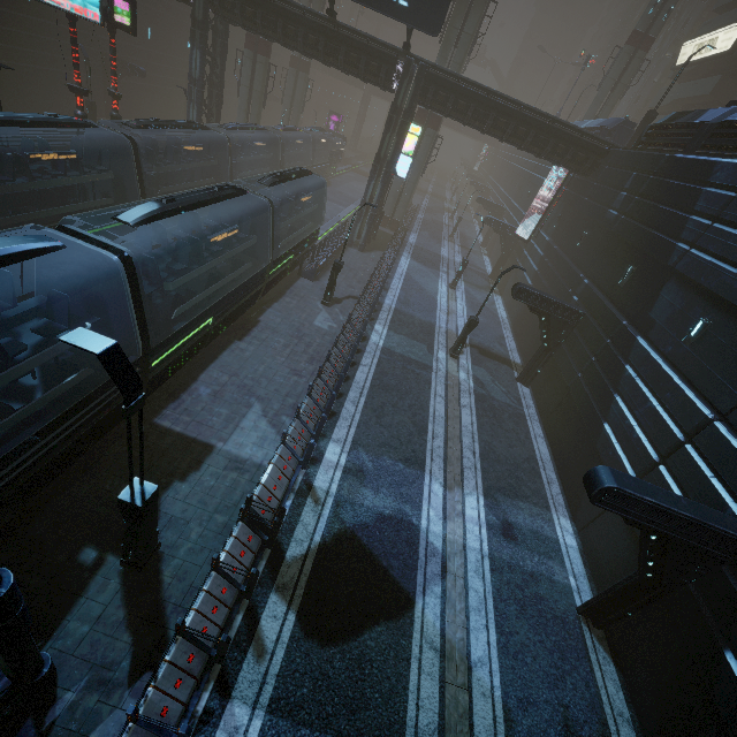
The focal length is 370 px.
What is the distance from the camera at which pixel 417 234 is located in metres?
39.4

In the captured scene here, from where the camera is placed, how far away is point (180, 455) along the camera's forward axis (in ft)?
33.9

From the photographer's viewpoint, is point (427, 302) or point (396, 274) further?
point (396, 274)

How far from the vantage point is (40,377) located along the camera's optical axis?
9.10m

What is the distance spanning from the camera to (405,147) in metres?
24.6

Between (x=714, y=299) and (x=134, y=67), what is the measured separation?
43318 millimetres

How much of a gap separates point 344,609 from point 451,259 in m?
33.0

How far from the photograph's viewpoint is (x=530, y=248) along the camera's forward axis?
96.4 feet

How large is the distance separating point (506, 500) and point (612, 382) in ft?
20.7

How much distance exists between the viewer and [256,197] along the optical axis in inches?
594

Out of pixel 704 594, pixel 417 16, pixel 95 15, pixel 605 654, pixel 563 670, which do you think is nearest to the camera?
pixel 704 594

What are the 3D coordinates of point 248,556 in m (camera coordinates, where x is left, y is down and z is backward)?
(2.78, 4.35, -8.51)

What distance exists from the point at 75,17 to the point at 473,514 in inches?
1074

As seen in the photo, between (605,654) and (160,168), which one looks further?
(160,168)

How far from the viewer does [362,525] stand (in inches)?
416

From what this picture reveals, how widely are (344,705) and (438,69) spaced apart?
29.8 metres

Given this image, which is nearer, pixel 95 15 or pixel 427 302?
pixel 95 15

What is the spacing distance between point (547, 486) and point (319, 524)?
957 cm

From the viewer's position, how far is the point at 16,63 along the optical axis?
25.8 meters

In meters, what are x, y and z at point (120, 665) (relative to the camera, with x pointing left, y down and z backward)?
(4.54, 5.42, -6.74)

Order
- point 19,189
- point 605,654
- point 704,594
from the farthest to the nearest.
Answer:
point 19,189 → point 605,654 → point 704,594

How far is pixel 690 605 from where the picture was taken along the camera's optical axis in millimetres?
8641

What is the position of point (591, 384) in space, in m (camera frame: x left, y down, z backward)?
(-9.28, 0.65, -15.35)
